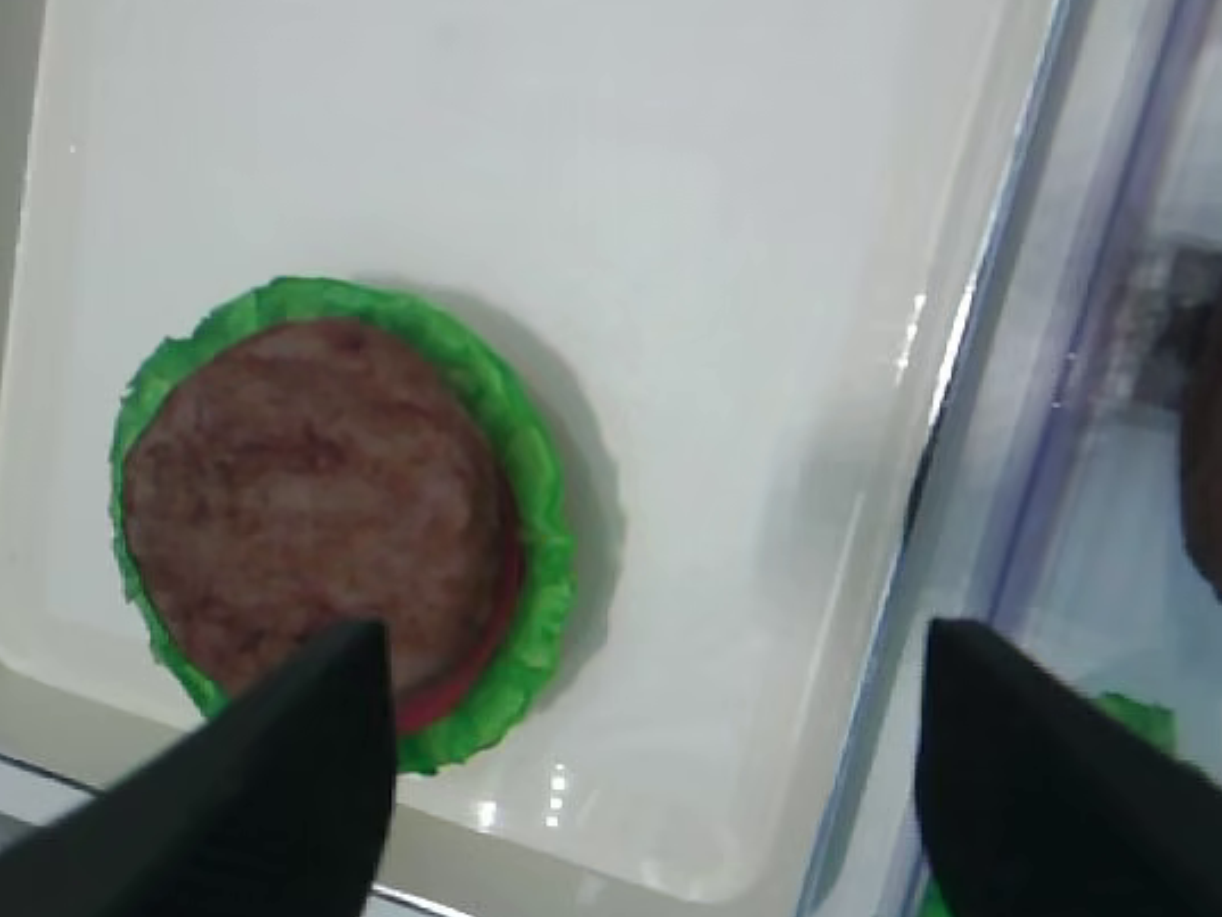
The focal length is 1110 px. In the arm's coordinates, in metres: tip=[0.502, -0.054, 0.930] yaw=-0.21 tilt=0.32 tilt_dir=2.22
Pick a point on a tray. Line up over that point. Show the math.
Tray: at (708, 226)
Going straight down, the gripper lands at: (800, 467)
Gap right in the image ≈ -0.023 m
Gap up in the image ≈ 0.055 m
Image right, in the arm's axes = (cos(yaw), sin(yaw)) = (cos(-0.21), sin(-0.21)) = (0.978, -0.208)
Image up, in the arm's axes = (-sin(yaw), cos(yaw)) = (0.208, 0.978)
Move = gap right × image right + gap up × image up = -0.023 × (0.978, -0.208) + 0.055 × (0.208, 0.978) = (-0.011, 0.059) m
New position = tip + move = (0.502, -0.054) + (-0.011, 0.059) = (0.491, 0.005) m
Length of the move = √((-0.011)² + 0.059²) = 0.060 m
Lined up to begin with (within 0.02 m)? 0.060 ≥ 0.02, so no
